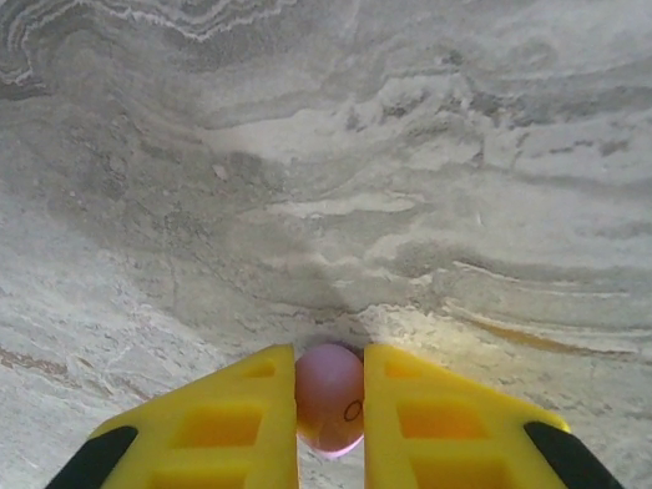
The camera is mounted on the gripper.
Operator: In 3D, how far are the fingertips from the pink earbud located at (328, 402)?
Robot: 0.8 cm
